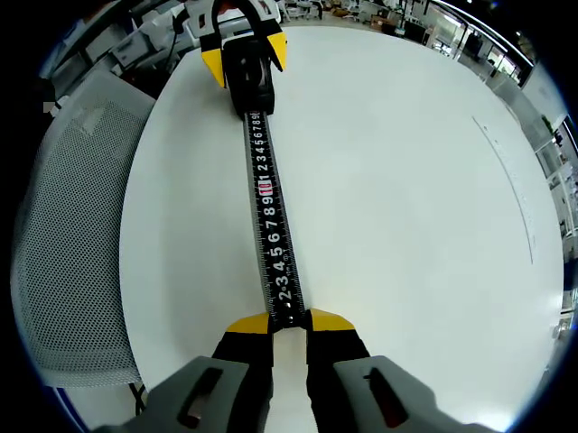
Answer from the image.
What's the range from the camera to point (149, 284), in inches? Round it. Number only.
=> 5
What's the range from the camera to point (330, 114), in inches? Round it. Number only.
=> 7
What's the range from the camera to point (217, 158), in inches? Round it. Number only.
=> 7
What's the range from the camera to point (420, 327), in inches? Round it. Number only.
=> 5
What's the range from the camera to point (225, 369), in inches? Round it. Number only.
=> 2
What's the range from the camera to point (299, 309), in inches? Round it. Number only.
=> 4
